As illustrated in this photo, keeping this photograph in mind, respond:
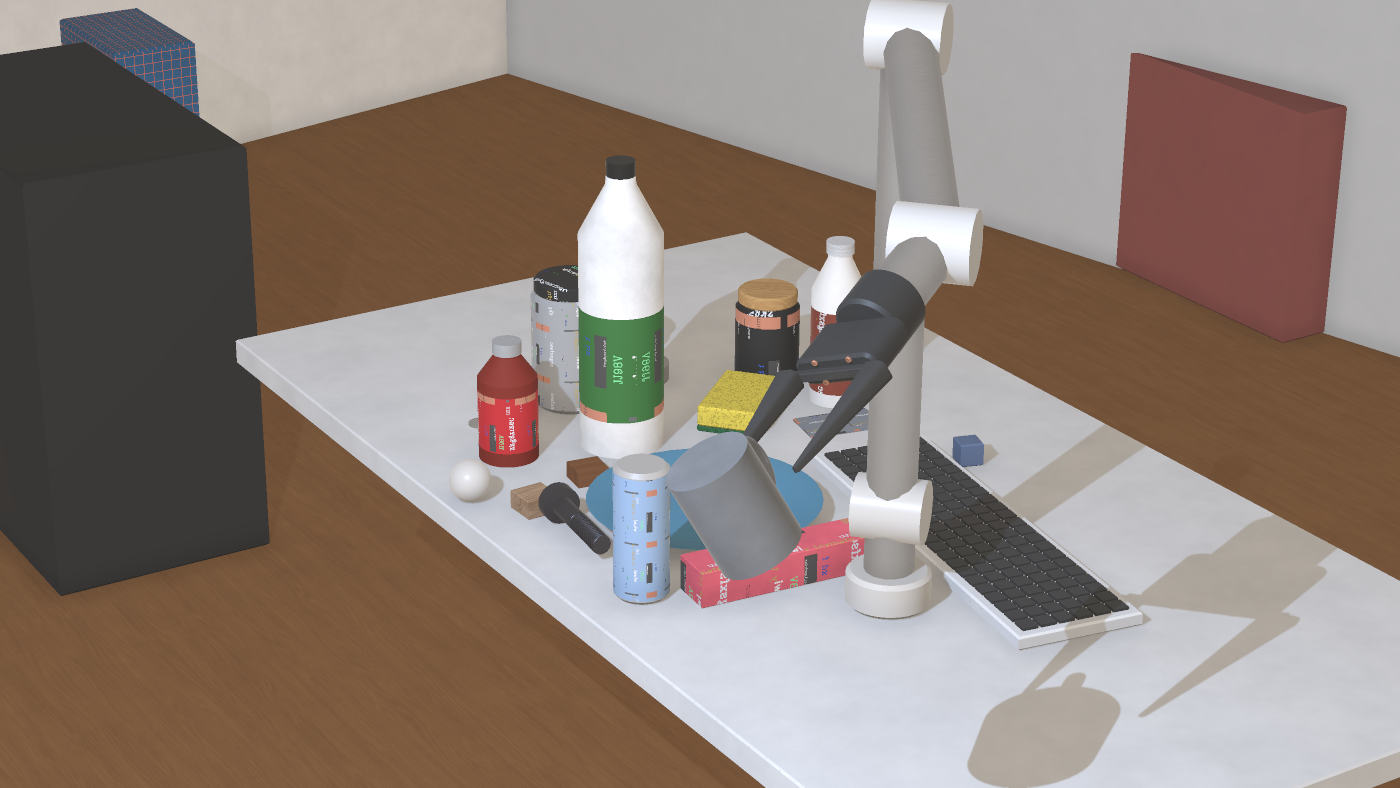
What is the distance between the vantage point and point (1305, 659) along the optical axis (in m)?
2.529

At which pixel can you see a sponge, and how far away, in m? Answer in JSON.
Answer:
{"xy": [732, 402], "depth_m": 2.983}

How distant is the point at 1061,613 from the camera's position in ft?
8.435

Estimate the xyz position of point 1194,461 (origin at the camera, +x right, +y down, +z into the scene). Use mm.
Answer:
(857, 117, 4878)

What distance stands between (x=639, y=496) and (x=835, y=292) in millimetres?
510

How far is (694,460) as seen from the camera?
2.019 meters

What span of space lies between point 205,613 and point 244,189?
65.5 centimetres

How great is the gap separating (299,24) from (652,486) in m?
4.113

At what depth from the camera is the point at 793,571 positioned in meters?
2.644

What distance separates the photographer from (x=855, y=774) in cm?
234.0

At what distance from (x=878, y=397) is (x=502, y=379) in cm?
49.3

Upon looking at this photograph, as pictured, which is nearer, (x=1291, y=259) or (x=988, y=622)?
(x=988, y=622)

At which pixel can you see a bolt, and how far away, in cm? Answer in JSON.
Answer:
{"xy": [568, 512], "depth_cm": 273.8}

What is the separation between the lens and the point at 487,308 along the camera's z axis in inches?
130.14

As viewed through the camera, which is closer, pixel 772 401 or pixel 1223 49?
pixel 772 401

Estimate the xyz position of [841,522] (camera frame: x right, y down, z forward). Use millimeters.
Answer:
(136, 123, 2699)

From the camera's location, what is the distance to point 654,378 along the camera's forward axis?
2900mm

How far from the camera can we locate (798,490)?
2.816m

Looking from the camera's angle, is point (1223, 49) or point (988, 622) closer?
point (988, 622)
